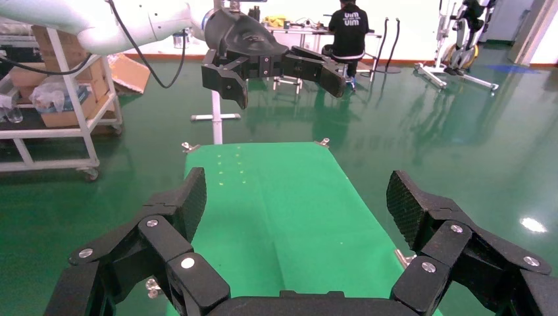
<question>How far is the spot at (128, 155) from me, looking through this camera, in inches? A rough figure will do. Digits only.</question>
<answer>85</answer>
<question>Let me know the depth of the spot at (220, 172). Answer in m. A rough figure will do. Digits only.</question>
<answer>1.12</answer>
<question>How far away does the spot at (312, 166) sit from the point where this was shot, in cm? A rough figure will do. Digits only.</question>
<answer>115</answer>
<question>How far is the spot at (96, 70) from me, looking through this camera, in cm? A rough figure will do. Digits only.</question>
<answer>202</answer>
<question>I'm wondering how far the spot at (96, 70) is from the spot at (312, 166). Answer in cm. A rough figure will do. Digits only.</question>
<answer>181</answer>
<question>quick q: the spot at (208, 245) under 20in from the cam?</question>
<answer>no</answer>
